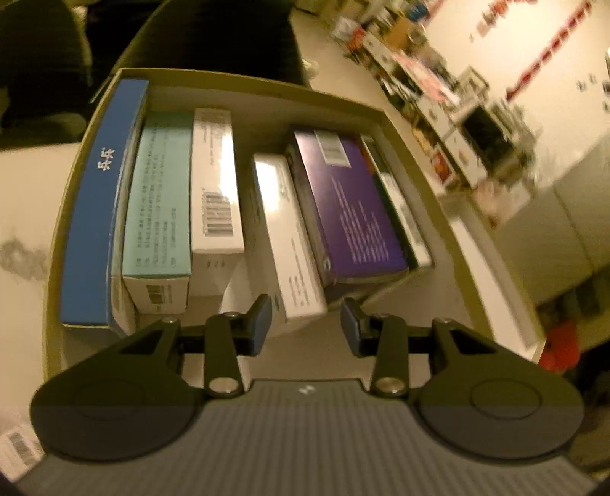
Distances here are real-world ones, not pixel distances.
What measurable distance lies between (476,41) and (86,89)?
9.687 ft

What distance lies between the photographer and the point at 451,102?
2073 millimetres

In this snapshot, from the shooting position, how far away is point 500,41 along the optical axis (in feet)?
5.304

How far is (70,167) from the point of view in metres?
0.206

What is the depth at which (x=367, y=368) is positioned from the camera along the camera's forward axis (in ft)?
0.775

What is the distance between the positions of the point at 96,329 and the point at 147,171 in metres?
0.108

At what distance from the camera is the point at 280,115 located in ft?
0.782

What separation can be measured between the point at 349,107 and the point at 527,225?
5.201 ft

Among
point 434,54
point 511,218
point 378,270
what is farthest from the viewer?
point 434,54

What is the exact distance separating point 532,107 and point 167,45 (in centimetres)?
239.9

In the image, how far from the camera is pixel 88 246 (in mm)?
95

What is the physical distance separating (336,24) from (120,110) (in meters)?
3.970

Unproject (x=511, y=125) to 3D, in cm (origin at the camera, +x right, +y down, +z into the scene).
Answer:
(141.1, -78.4, 147.8)

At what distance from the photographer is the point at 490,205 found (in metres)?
1.628

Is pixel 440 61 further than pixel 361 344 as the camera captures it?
Yes

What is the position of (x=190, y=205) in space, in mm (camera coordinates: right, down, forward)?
(-70, -20, 163)

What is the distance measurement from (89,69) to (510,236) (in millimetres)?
1968

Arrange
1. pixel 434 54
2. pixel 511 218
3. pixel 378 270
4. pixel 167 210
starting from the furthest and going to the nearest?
pixel 434 54, pixel 511 218, pixel 378 270, pixel 167 210

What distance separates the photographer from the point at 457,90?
2.098 metres

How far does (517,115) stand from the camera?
1.488 meters

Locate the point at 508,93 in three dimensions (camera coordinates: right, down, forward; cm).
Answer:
(167.1, -120.4, 168.2)

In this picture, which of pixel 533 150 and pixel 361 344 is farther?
pixel 533 150

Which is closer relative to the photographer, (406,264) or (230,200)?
(230,200)
